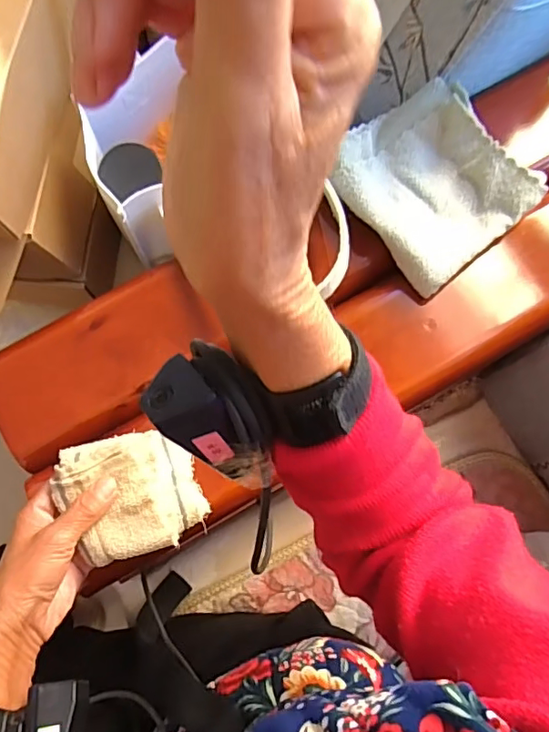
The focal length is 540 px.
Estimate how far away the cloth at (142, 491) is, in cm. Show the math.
Edges: (52, 498), (193, 460)
Real span ≈ 11.1 cm
Span in the image = sqrt((193 - 52)^2 + (498 - 460)^2) = 146 px
Distance from the camera = focal length * real span / span in the image = 540 * 11.1 / 146 = 41.1 cm
